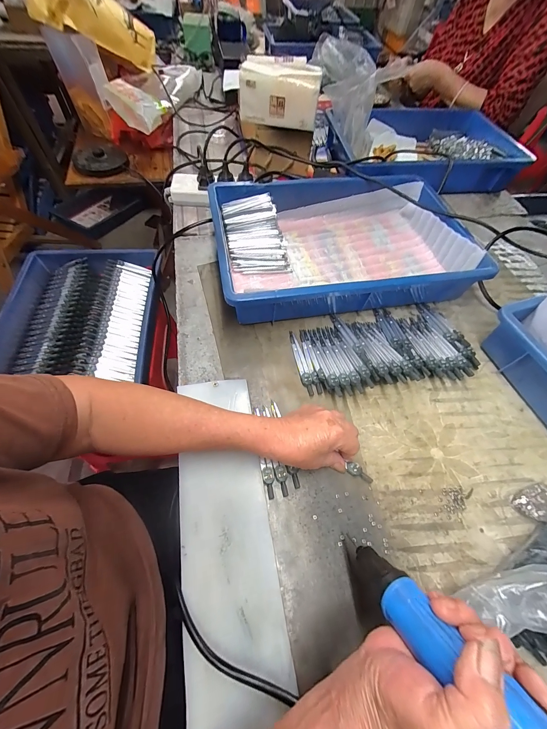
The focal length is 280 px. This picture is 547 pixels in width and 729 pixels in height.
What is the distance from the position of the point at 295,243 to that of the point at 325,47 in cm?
76.0

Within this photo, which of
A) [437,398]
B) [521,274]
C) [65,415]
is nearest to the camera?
[65,415]

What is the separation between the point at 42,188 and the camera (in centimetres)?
129.7

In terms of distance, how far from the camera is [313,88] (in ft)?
1.630

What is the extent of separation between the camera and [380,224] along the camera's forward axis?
58.9cm

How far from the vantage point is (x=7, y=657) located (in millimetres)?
162

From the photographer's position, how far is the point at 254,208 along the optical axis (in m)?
0.492

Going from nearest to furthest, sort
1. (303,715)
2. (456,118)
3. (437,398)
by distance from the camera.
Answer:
1. (303,715)
2. (437,398)
3. (456,118)

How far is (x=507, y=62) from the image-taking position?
71.0 cm

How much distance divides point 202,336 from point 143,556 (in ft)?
0.951

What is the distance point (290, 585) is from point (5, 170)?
1337 mm

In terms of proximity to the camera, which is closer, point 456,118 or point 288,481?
point 288,481

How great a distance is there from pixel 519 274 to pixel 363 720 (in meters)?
0.682

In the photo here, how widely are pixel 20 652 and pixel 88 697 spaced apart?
0.060 meters

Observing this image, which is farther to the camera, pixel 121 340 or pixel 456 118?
pixel 456 118

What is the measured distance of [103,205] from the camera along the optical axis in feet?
4.656

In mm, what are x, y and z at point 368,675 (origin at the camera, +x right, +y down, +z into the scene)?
(60, 197, 177)

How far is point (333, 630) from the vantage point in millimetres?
272

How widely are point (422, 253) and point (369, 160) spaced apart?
0.238 m

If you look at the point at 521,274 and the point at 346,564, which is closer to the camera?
the point at 346,564

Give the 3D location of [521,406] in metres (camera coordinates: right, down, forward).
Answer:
(0.355, 0.060, 0.401)

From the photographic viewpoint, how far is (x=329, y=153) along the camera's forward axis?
0.722m

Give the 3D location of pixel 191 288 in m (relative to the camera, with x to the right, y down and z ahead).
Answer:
(-0.140, -0.130, 0.477)
